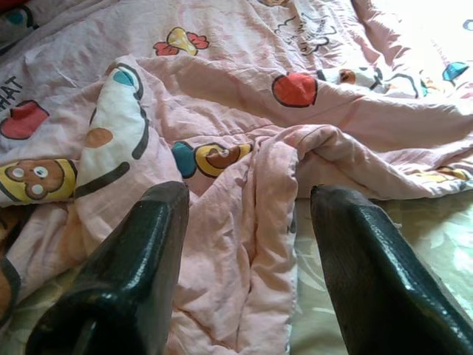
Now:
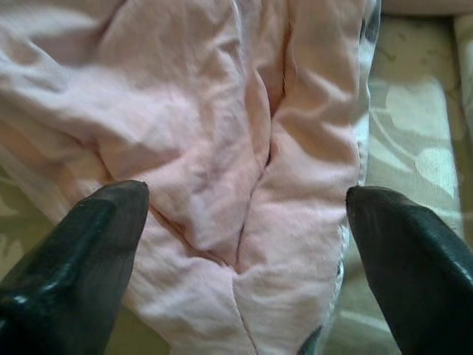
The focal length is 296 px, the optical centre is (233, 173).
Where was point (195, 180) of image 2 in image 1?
[215, 305]
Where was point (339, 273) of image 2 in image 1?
[286, 349]
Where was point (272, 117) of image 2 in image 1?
[250, 267]
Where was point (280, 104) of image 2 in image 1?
[254, 260]
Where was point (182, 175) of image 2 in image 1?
[209, 302]
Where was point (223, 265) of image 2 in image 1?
[229, 348]
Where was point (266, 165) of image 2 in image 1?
[248, 293]
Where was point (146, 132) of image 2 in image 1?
[192, 281]
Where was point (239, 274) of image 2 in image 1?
[238, 352]
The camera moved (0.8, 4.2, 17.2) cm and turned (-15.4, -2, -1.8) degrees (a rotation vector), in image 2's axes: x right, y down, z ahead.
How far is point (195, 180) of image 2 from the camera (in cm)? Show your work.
Match in image 1: (215, 305)
Lens distortion: small
Without the rotation = (215, 305) rotated by (15.4, 2, 1.8) degrees = (224, 217)
Shift in y = 217 - 180 = 37 px
Pixels from centre = 217 - 173 = 44 px
Depth = (focal length * move down - pixels from centre * move ahead) / shift = (296 * 4.2 - 44 * 17.2) / 37 = (1243.2 - 756.8) / 37 = 486.4 / 37 = 13.1 cm
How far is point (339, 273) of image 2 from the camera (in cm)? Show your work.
Match in image 1: (286, 349)
Lens distortion: small
Without the rotation = (286, 349) rotated by (15.4, 2, 1.8) degrees = (287, 256)
Shift in x = 287 - 339 = -52 px
Pixels from centre = 287 - 233 = 54 px
Depth = (focal length * move right - pixels from centre * move ahead) / shift = (296 * 0.8 - 54 * 17.2) / (-52) = (236.8 - 928.8) / (-52) = -692 / (-52) = 13.3 cm
